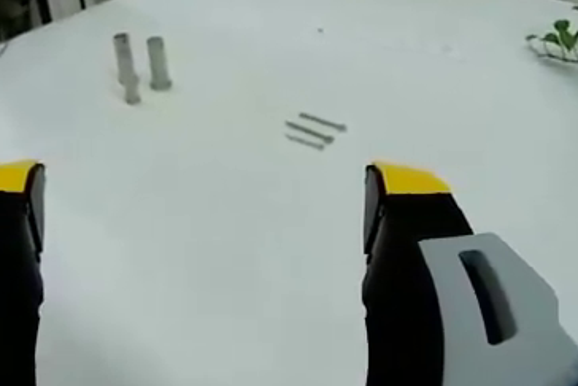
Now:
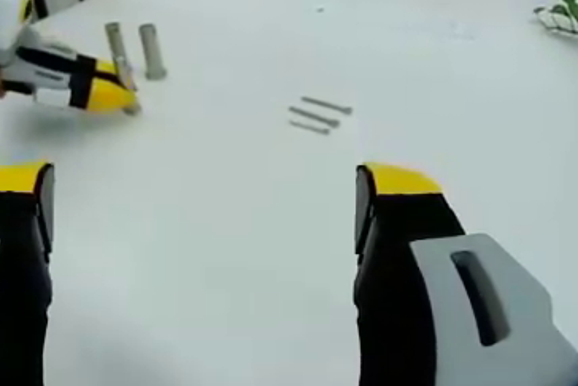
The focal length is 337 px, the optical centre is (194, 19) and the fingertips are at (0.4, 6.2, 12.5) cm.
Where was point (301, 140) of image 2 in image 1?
[297, 155]
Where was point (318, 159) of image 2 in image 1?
[312, 171]
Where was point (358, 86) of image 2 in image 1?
[353, 103]
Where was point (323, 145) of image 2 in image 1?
[318, 160]
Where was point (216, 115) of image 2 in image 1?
[218, 126]
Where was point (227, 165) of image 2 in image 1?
[227, 174]
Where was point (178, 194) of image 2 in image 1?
[179, 198]
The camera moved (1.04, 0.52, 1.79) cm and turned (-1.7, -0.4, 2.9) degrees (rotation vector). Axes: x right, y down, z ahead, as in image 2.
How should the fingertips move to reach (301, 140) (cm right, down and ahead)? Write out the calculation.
Same point in image 1: (297, 155)
Lens distortion: too large to triangulate
Depth ≈ 26.4 cm
Right of the camera ≈ 9.1 cm
Down from the camera ≈ 10.3 cm
From the fingertips = (right, down, depth) - fingertips = (9.1, 10.3, 26.4) - (0.4, 6.2, 12.5) = (8.7, 4.1, 13.9) cm
Would the fingertips close on that exact spot? no
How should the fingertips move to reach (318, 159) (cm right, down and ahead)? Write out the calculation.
Same point in image 1: (312, 171)
Lens distortion: too large to triangulate
Depth ≈ 24.0 cm
Right of the camera ≈ 9.9 cm
Down from the camera ≈ 11.2 cm
From the fingertips = (right, down, depth) - fingertips = (9.9, 11.2, 24.0) - (0.4, 6.2, 12.5) = (9.5, 5.0, 11.5) cm
Would the fingertips close on that exact spot? no
